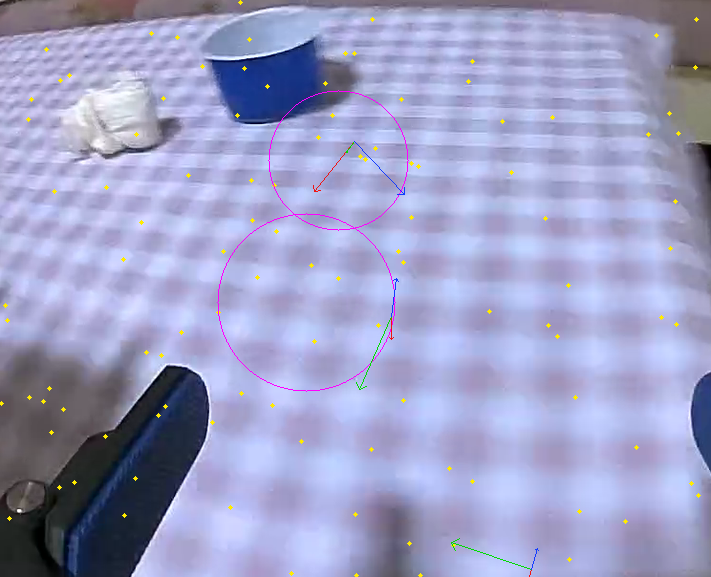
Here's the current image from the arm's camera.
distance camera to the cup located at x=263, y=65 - 332 mm
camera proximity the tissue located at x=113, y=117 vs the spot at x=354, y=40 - the tissue located at x=113, y=117
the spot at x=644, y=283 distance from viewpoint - 227 mm
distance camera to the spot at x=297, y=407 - 218 mm
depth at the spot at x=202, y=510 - 193 mm
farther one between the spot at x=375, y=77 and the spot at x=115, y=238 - the spot at x=375, y=77
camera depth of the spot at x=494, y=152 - 308 mm
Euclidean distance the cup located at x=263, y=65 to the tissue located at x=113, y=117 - 106 mm
